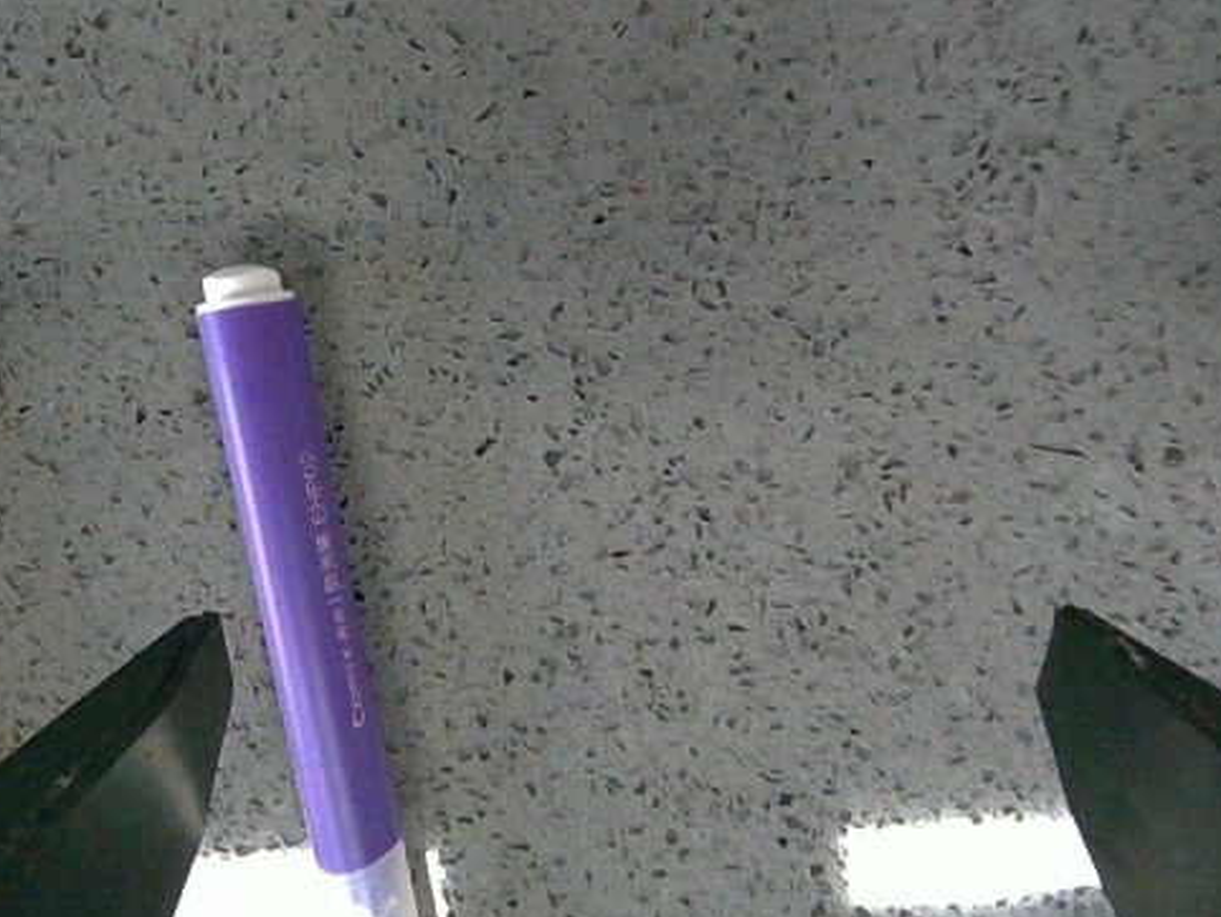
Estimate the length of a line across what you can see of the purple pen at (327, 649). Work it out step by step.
Real span ≈ 1.4 cm
Opposite edges: (272, 661), (361, 642)
Apparent span = √((361 − 272)² + (661 − 642)²) = 91 px
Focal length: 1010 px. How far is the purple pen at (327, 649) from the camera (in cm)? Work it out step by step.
Depth = focal length × real span / apparent span = 1010 × 1.4 / 91 = 15.5 cm
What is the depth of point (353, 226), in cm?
16.0
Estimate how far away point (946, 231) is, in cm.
15.2
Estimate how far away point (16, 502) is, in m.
0.171
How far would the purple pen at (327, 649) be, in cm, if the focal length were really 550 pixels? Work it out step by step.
Depth = focal length × real span / apparent span = 550 × 1.4 / 91 = 8.5 cm
